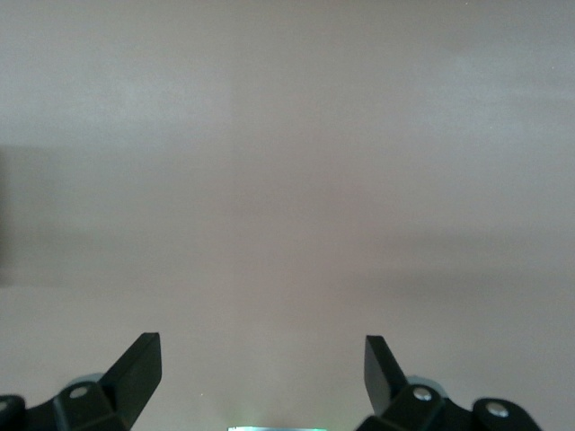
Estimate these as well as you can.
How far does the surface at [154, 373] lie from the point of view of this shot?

0.145 meters.

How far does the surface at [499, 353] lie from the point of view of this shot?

0.624 meters.

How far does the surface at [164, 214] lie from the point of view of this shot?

0.595 meters.

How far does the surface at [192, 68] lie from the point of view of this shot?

0.554 meters.

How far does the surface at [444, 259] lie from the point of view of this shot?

0.597 meters.

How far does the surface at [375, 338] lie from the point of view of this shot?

0.137 meters.

